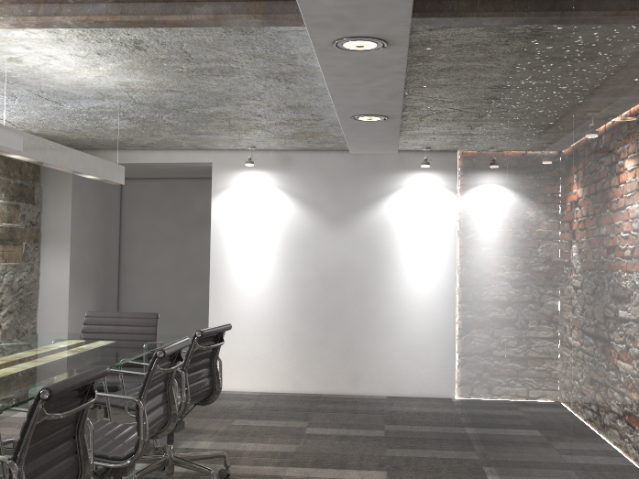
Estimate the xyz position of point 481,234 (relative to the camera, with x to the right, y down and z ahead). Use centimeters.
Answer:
(104, -3, 521)

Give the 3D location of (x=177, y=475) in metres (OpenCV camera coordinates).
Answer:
(-0.77, 1.28, 4.44)

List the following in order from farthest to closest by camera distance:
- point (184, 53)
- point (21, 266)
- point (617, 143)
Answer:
point (21, 266)
point (184, 53)
point (617, 143)

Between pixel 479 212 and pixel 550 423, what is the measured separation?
8.23 feet

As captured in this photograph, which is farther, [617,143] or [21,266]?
[21,266]

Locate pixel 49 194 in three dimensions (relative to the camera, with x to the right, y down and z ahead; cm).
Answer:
(-247, -41, 740)

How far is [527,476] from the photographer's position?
3446 mm

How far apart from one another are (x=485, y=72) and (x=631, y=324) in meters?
2.34

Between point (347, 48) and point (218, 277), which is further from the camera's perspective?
point (218, 277)

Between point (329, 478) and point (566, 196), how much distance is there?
2349 mm

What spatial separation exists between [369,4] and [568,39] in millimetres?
706

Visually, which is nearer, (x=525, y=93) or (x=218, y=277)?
(x=525, y=93)

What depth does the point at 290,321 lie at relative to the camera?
719 centimetres

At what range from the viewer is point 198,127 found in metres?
6.04

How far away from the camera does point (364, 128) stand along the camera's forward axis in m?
5.09

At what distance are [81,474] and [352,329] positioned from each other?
15.1 feet

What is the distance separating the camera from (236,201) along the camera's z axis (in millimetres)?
7252

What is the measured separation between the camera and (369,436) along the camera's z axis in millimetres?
5500

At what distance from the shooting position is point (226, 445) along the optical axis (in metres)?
5.16

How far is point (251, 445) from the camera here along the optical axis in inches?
204

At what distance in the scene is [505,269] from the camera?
4.15 meters

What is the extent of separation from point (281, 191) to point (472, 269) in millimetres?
2140

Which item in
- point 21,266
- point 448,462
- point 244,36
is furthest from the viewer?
point 21,266
